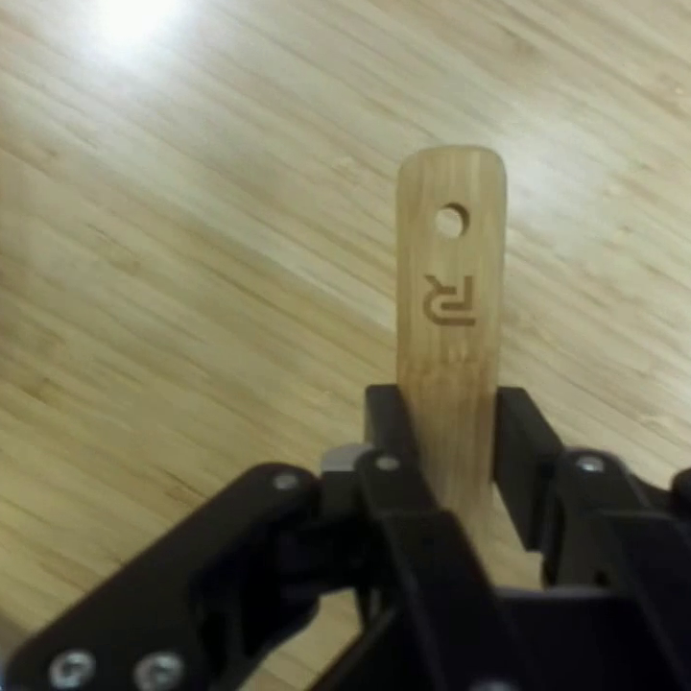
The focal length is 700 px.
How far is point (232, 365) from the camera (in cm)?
24.7
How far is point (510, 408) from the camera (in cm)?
15.5
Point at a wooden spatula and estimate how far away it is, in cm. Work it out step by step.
Position in the image: (452, 178)
Edges: (397, 339), (499, 344)
Size in pixels = √((499 − 397)² + (344 − 339)²) = 102 px
Real size ≈ 2.3 cm
Distance from the camera = focal length × real size / size in pixels = 700 × 2.3 / 102 = 15.8 cm
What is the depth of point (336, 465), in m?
0.134
